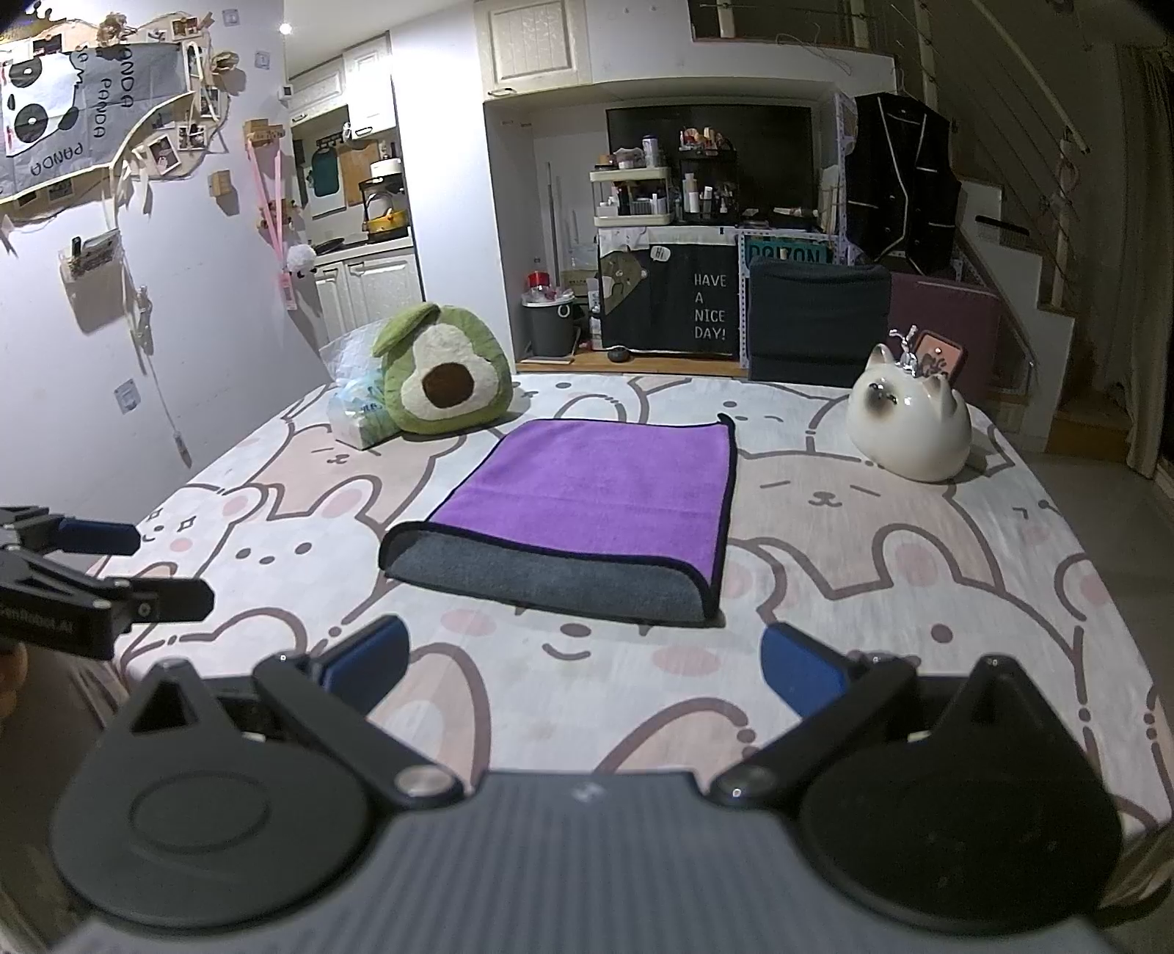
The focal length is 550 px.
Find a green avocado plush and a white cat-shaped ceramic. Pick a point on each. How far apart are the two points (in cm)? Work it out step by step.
Green avocado plush: pixel (446, 369), depth: about 69.6 cm
White cat-shaped ceramic: pixel (910, 425), depth: about 51.3 cm
Difference across the image: about 54.5 cm
Depth difference = 69.6 - 51.3 = 18.3 cm
Straight-line distance = sqrt(difference across the image^2 + depth difference^2) = sqrt(54.5^2 + 18.3^2) = 57.5 cm
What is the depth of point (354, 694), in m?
0.100
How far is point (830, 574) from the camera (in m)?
0.431
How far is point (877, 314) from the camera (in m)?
1.206
